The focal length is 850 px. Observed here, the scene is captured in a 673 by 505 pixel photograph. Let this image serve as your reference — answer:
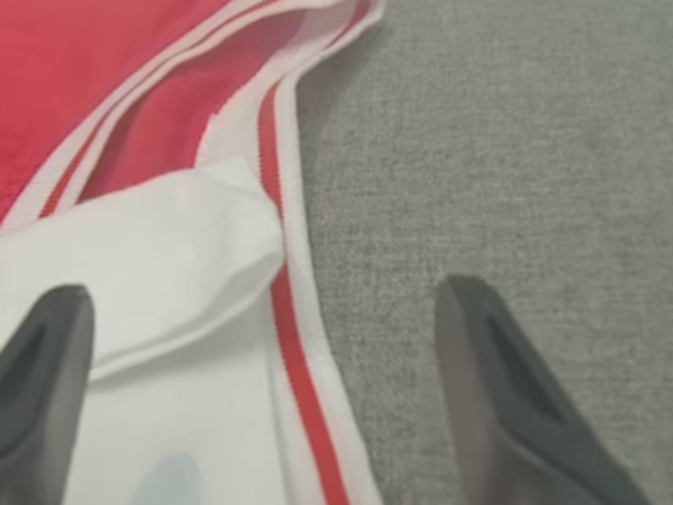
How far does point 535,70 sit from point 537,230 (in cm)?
4.5

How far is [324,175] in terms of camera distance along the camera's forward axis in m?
0.166

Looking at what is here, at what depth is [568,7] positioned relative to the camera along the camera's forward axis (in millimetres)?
192

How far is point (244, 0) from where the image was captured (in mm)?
190

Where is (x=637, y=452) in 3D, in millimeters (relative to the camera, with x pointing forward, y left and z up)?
(121, -41, -27)

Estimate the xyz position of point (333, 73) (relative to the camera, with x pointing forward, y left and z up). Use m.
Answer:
(0.188, 0.001, 0.039)

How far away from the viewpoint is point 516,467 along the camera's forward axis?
81 millimetres

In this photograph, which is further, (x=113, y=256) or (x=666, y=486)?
(x=113, y=256)

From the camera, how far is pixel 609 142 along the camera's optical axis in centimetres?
16.0

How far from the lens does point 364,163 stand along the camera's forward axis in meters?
0.167

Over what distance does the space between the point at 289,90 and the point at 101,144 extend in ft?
0.134

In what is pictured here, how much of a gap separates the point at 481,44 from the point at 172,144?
0.070 metres

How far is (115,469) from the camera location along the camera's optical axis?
0.119 metres

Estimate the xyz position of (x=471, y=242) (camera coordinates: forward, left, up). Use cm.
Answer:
(14.9, -2.3, 0.2)

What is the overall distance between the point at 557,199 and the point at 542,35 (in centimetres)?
5.0

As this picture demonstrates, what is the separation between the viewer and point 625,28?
183mm

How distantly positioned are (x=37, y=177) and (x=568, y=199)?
10.5 cm

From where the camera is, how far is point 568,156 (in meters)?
0.159

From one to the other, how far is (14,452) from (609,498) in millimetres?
54
